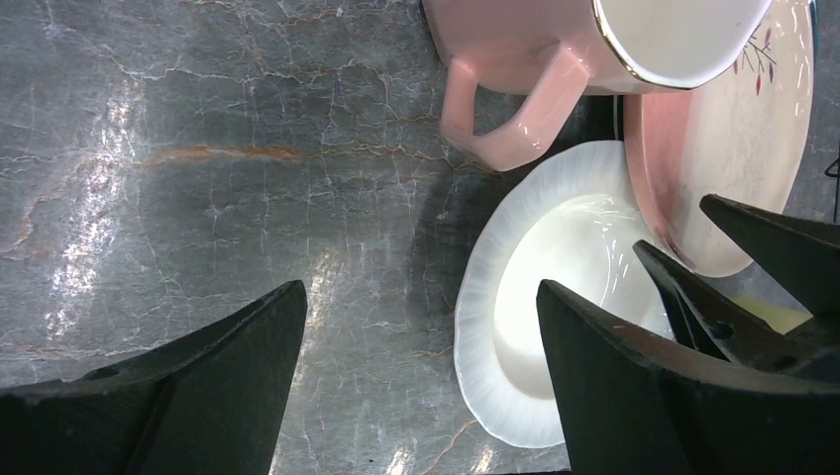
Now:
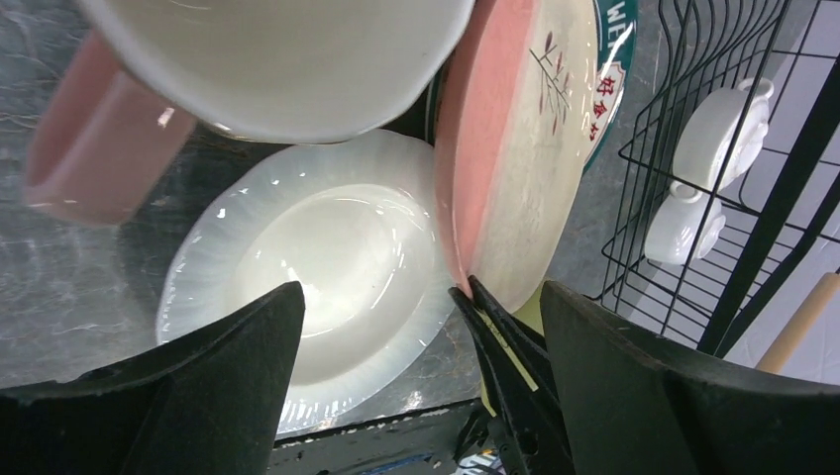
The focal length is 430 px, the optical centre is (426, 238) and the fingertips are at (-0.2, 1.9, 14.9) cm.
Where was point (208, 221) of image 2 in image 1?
[500, 214]
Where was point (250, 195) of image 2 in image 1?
[527, 195]
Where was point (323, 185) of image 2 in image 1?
[572, 191]
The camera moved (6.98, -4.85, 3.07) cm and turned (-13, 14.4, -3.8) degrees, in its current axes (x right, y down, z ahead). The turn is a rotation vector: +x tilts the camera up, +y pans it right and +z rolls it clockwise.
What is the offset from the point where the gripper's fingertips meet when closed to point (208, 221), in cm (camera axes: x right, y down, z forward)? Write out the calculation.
Same point in image 1: (500, 214)
Lens distortion: small
Without the rotation = (500, 214) rotated by (13, -14.4, 3.8) degrees = (396, 115)
Shift in x = 396 - 208 = 188 px
Pixels from centre = 396 - 426 = -30 px
Depth = (focal length · move right - pixels from centre · move ahead) / shift = (430 · 6.98 - (-30) · 3.07) / 188 = (3001.4 - (-92.1)) / 188 = 3093.5 / 188 = 16.5 cm
Right of the camera = (x - centre x) · depth / focal length = (208 - 426) · 16.5 / 430 = -8.4 cm
Down from the camera = (y - centre y) · depth / focal length = (221 - 238) · 16.5 / 430 = -0.7 cm
From the fingertips = (right, down, depth) - fingertips = (-8.4, -0.7, 16.5) - (-0.2, 1.9, 14.9) = (-8.2, -2.6, 1.6) cm
Would the fingertips close on that exact spot? no
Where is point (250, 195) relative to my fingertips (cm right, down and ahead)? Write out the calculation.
Same point in image 1: (527, 195)
Lens distortion: small
Without the rotation = (527, 195) rotated by (13, -14.4, 3.8) degrees = (425, 98)
Shift in x = 425 - 250 = 175 px
Pixels from centre = 425 - 426 = -1 px
Depth = (focal length · move right - pixels from centre · move ahead) / shift = (430 · 6.98 - (-1) · 3.07) / 175 = (3001.4 - (-3.07)) / 175 = 3004.47 / 175 = 17.2 cm
Right of the camera = (x - centre x) · depth / focal length = (250 - 426) · 17.2 / 430 = -7.0 cm
Down from the camera = (y - centre y) · depth / focal length = (195 - 238) · 17.2 / 430 = -1.7 cm
From the fingertips = (right, down, depth) - fingertips = (-7.0, -1.7, 17.2) - (-0.2, 1.9, 14.9) = (-6.8, -3.6, 2.3) cm
Would the fingertips close on that exact spot? no
